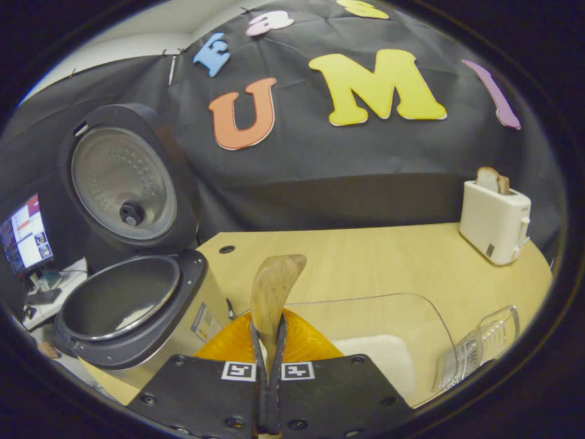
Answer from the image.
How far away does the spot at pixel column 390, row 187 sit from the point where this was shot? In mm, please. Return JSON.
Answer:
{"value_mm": 545}
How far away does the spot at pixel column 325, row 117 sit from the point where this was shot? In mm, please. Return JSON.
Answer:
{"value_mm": 556}
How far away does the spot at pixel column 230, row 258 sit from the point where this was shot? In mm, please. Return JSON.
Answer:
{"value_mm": 535}
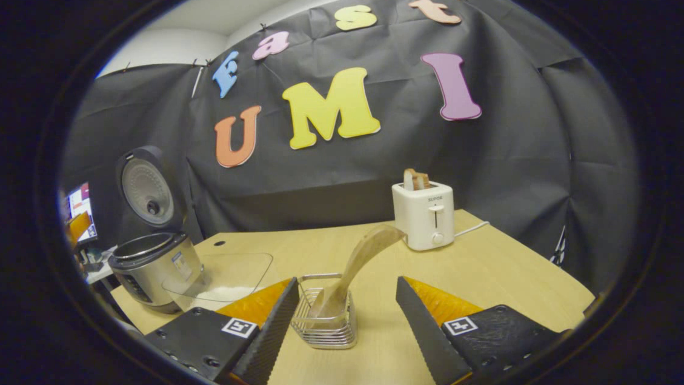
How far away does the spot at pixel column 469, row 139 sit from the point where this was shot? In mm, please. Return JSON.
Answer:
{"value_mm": 557}
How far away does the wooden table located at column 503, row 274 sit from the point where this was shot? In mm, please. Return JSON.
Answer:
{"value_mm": 259}
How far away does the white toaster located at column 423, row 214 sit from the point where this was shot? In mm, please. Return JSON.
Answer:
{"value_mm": 440}
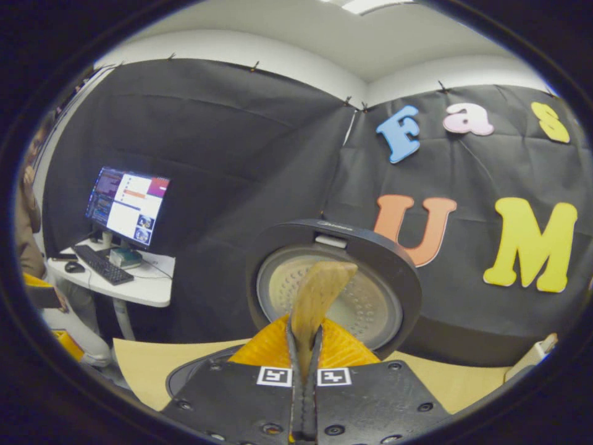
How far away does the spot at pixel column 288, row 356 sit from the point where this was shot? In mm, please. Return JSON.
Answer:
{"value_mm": 81}
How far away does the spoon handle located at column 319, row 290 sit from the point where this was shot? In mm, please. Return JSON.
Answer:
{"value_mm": 108}
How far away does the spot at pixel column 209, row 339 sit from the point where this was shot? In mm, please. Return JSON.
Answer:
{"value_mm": 878}
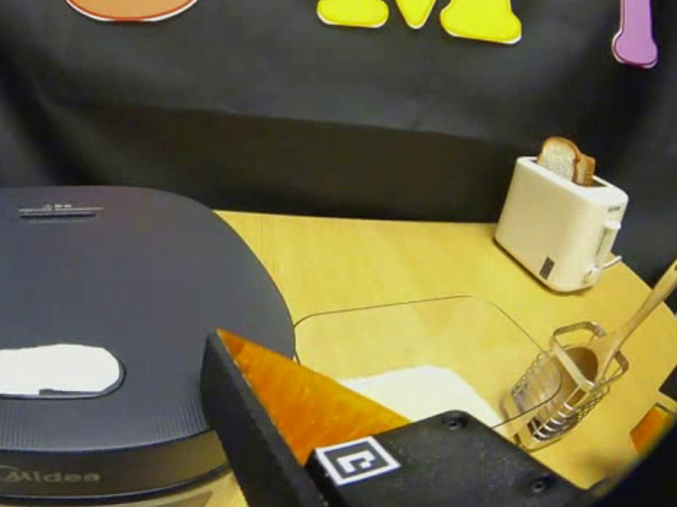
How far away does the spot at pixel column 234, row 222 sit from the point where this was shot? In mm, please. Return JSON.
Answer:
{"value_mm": 707}
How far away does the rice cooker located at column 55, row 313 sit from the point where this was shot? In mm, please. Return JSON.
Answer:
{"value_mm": 157}
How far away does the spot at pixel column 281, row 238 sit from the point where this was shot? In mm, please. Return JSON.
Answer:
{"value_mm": 681}
